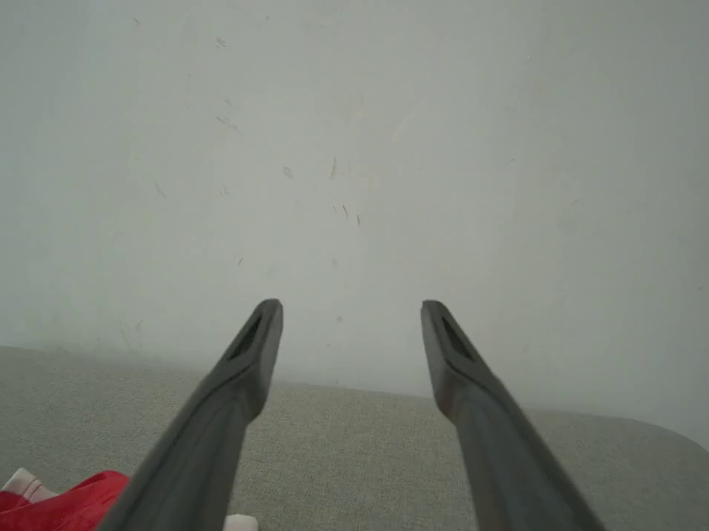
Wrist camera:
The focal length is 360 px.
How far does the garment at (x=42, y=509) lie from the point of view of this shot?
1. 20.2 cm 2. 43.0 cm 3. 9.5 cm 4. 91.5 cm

1

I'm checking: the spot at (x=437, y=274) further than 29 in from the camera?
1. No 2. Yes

1

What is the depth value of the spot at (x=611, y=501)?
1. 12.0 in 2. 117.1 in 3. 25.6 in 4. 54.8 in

1

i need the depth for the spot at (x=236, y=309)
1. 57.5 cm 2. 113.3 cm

1

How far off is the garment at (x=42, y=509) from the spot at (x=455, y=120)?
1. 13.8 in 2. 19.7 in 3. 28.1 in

2

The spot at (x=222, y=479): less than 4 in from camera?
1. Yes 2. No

1

